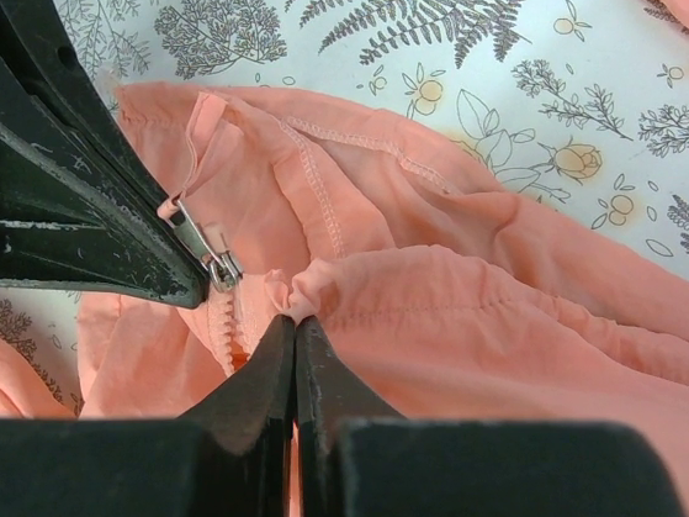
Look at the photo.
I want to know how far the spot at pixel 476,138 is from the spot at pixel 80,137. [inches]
6.7
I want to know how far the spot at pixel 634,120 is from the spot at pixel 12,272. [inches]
10.1
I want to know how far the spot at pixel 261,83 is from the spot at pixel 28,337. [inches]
6.8
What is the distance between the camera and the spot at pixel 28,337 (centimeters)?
25.3
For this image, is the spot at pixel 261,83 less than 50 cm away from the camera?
yes
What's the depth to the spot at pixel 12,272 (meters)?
0.163
